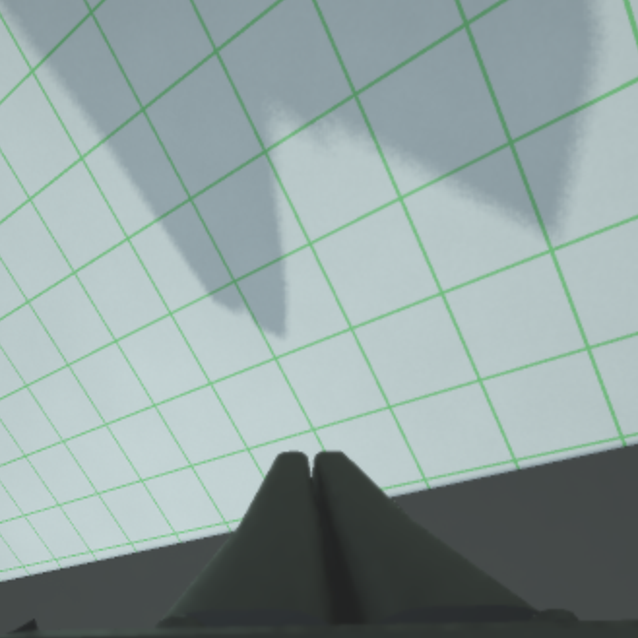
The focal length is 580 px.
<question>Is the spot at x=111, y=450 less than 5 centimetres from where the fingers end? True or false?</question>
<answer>False</answer>
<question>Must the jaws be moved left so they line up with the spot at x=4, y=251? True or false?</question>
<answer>True</answer>
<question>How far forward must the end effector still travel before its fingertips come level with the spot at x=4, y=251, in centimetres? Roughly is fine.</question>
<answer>Approx. 5 centimetres</answer>
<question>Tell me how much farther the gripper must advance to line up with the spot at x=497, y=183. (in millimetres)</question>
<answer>Approx. 9 millimetres</answer>
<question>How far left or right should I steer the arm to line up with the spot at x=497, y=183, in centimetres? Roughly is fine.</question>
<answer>Right by 3 centimetres</answer>
